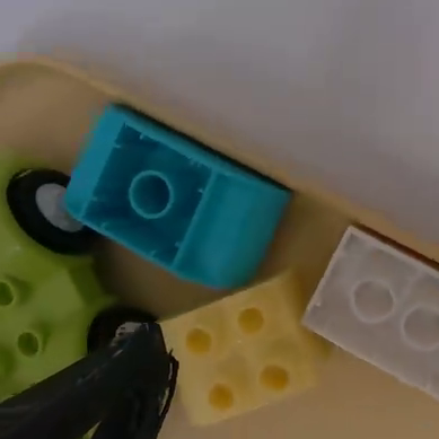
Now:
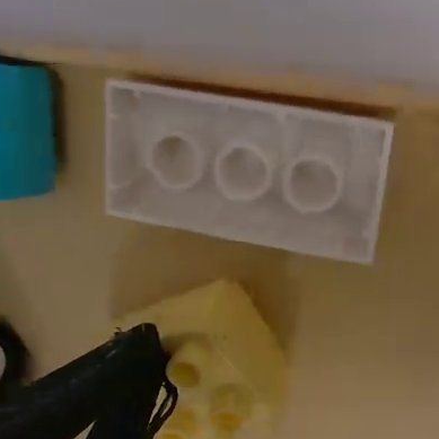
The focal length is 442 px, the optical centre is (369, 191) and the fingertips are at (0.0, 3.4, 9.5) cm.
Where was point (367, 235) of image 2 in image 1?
out of view
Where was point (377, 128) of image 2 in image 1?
out of view
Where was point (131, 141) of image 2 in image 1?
[344, 275]
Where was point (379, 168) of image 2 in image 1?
out of view
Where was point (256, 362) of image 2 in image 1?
out of view
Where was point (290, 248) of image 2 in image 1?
out of view
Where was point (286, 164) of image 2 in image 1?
out of view
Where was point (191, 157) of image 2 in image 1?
[386, 302]
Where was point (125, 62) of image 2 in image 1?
[355, 211]
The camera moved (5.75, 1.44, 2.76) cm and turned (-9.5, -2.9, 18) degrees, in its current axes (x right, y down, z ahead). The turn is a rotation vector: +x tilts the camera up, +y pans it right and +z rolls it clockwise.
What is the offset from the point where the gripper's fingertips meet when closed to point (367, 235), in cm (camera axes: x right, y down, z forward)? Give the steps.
In image 1: out of view, so can't triangulate
Estimated depth ≈ 9.7 cm
Right of the camera = (x - centre x) · depth / focal length = (367 - 369) · 9.7 / 442 = 0.0 cm
Down from the camera = (y - centre y) · depth / focal length = (235 - 191) · 9.7 / 442 = 1.0 cm
Offset = (right, down, depth) - fingertips = (0.0, 1.0, 9.7) - (0.0, 3.4, 9.5) = (0.0, -2.4, 0.2) cm
Between the fingers? no
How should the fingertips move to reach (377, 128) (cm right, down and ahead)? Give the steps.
In image 1: out of view, so can't triangulate
Estimated depth ≈ 9.0 cm
Right of the camera = (x - centre x) · depth / focal length = (377 - 369) · 9.0 / 442 = 0.2 cm
Down from the camera = (y - centre y) · depth / focal length = (128 - 191) · 9.0 / 442 = -1.3 cm
Offset = (right, down, depth) - fingertips = (0.2, -1.3, 9.0) - (0.0, 3.4, 9.5) = (0.2, -4.7, -0.5) cm
Between the fingers? no
